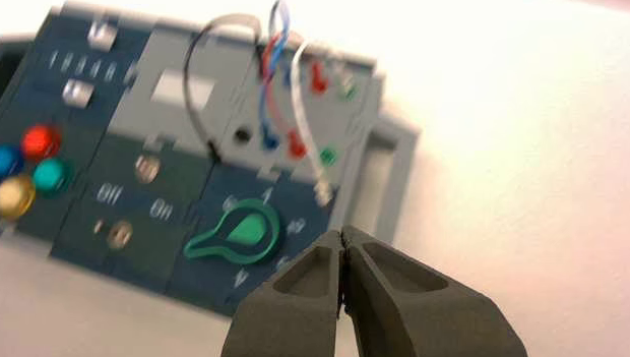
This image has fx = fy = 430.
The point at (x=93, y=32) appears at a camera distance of 37 centimeters.
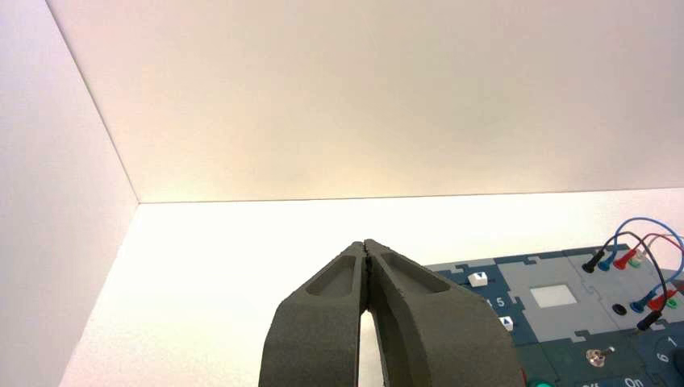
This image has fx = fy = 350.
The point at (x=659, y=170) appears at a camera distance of 61 centimeters.
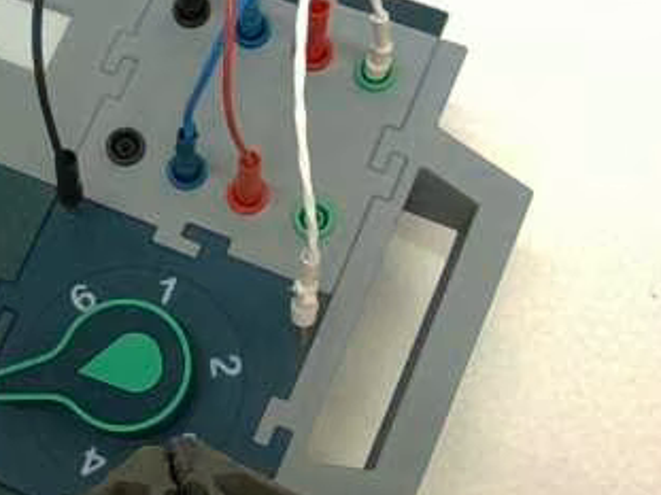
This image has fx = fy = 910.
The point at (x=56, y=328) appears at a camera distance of 29 centimeters.
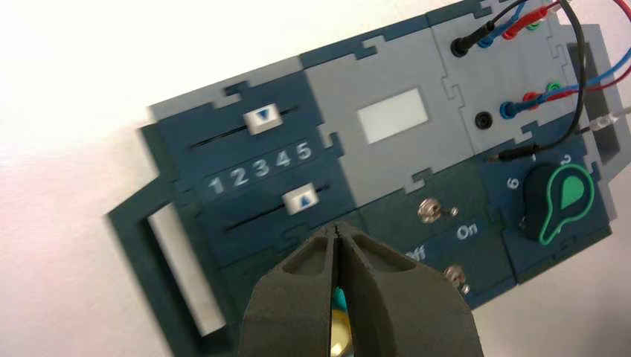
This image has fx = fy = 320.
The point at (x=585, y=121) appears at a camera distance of 26 centimeters.
